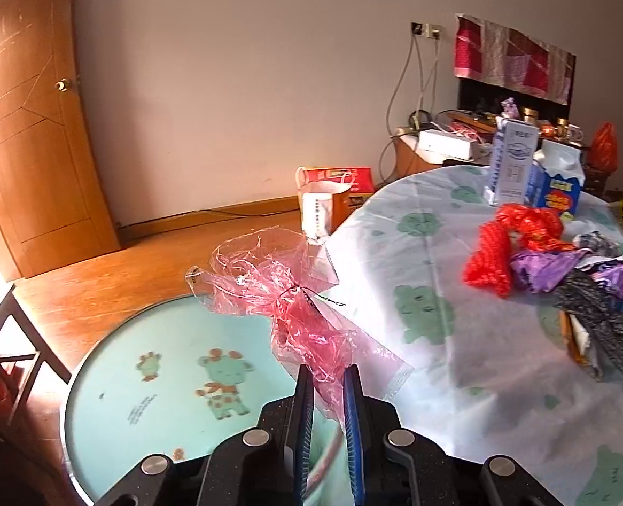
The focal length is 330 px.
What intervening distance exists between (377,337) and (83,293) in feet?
5.231

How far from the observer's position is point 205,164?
162.8cm

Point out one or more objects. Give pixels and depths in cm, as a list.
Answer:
- tall white carton [513, 162]: 38.7 cm
- pale green bin [156, 402]: 29.3 cm
- blue milk carton [558, 183]: 38.3 cm

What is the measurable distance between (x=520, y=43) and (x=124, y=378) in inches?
84.06

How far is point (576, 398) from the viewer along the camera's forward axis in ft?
0.496

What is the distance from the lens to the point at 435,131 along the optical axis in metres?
1.383

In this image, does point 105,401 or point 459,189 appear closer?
point 105,401

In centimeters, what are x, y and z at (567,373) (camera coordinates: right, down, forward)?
(18.2, 8.0, 17.1)

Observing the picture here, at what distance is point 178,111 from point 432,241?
60.72 inches

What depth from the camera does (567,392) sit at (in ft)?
0.513

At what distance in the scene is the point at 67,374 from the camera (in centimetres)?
82.0

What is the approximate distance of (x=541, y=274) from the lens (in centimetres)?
24.0

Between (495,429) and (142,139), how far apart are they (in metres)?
1.784

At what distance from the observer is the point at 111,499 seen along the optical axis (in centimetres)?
4.7

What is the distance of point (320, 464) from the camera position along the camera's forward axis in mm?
157

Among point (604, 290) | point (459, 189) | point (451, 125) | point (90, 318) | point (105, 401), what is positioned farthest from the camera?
point (451, 125)

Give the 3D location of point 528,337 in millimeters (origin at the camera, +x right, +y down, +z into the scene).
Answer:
(167, 61, 208)

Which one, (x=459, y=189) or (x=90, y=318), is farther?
(x=90, y=318)
